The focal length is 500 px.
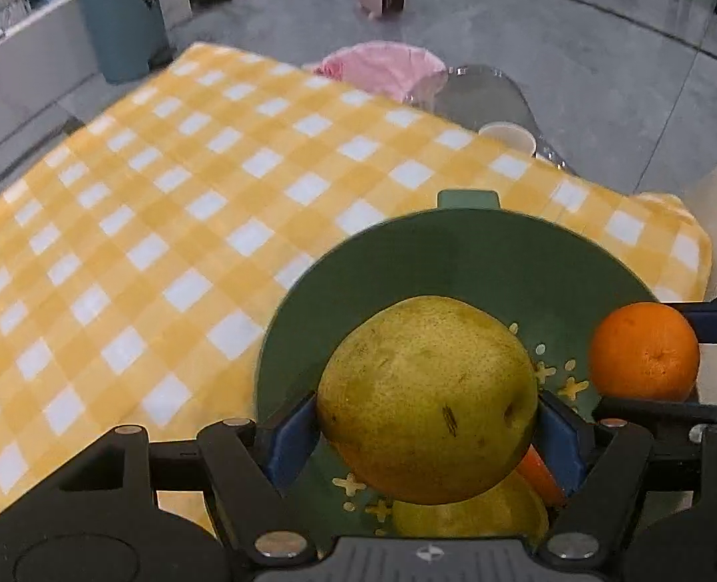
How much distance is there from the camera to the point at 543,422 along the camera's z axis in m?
0.123

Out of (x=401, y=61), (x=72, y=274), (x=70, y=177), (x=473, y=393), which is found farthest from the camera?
(x=401, y=61)

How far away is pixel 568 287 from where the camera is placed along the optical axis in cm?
25.4

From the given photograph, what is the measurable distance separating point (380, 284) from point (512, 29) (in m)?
1.494

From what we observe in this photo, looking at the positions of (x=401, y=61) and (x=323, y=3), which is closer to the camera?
(x=401, y=61)

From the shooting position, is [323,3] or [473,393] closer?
[473,393]

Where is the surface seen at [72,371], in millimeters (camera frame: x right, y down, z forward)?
(-204, 56, 306)

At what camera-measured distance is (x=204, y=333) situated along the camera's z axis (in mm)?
317

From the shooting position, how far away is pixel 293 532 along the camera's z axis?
2.53 inches

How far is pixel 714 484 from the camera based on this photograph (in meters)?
0.062

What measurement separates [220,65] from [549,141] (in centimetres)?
79.8

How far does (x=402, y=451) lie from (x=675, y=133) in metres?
1.324

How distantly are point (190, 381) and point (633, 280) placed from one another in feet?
0.856

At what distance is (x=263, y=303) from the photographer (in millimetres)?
326

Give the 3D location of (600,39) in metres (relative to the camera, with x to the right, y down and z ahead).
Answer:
(0.785, -0.853, 1.371)

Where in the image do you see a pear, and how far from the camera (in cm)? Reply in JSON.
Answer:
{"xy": [427, 398], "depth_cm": 11.6}

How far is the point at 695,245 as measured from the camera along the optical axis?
318 mm

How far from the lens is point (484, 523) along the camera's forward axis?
0.593 ft
